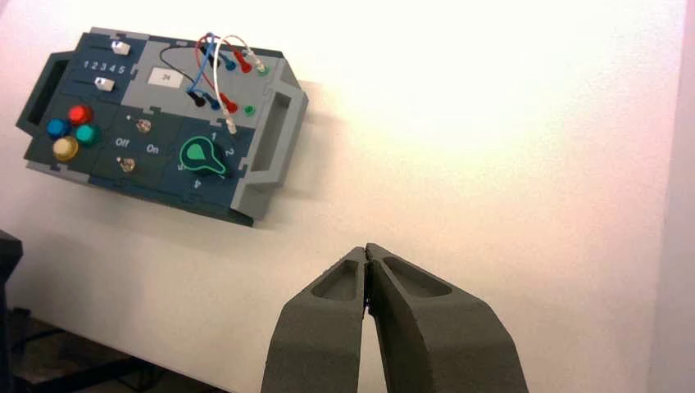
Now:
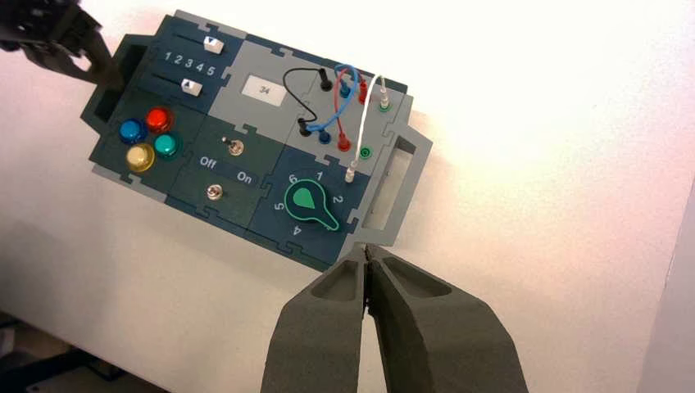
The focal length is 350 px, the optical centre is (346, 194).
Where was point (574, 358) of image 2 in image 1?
[588, 306]
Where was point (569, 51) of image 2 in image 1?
[541, 23]
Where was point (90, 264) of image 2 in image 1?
[115, 266]
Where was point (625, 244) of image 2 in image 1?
[622, 191]
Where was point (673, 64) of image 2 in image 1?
[642, 22]
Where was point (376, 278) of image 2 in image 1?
on the gripper
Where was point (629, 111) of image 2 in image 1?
[607, 69]
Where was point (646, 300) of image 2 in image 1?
[651, 242]
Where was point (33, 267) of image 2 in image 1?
[63, 274]
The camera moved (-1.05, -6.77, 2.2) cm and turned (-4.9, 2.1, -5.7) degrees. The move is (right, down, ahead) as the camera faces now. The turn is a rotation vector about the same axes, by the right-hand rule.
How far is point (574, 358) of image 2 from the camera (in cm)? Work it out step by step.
In image 1: (588, 306)
Lens distortion: small
Corrected for the turn = (588, 306) rotated by (4.9, -2.1, 5.7) degrees = (554, 293)
Shift in y = 293 - 358 = -65 px
Pixels from centre = 293 - 194 = 99 px
Depth = (focal length * move down - pixels from centre * move ahead) / shift = (350 * (-6.77) - 99 * 2.2) / (-65) = (-2369.5 - 217.8) / (-65) = -2587.3 / (-65) = 39.8 cm
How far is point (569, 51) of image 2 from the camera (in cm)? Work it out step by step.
In image 1: (541, 23)
Lens distortion: small
Corrected for the turn = (541, 23) rotated by (4.9, -2.1, 5.7) degrees = (550, 9)
Shift in y = 9 - 51 = -42 px
Pixels from centre = 9 - 194 = -185 px
Depth = (focal length * move down - pixels from centre * move ahead) / shift = (350 * (-6.77) - (-185) * 2.2) / (-42) = (-2369.5 - (-407)) / (-42) = -1962.5 / (-42) = 46.7 cm
